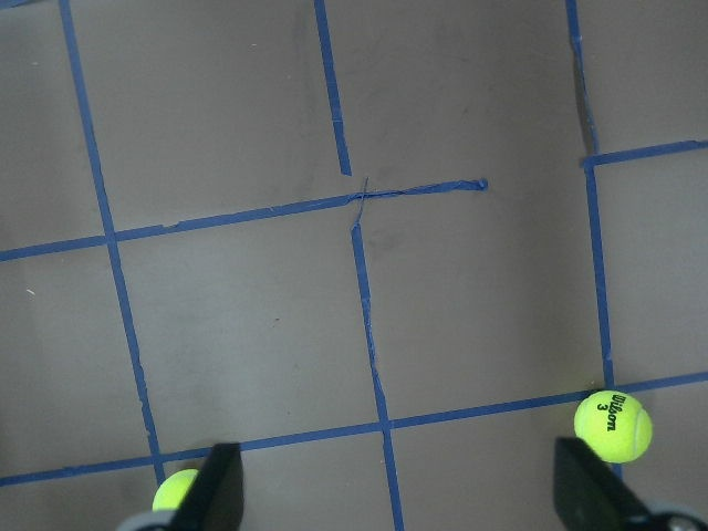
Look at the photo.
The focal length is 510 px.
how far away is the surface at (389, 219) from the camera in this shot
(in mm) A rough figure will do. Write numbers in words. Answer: Five hundred sixteen millimetres.
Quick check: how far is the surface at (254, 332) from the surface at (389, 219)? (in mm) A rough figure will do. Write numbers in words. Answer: One hundred eighty-one millimetres.
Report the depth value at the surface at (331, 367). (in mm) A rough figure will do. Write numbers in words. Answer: Five hundred thirty-seven millimetres.
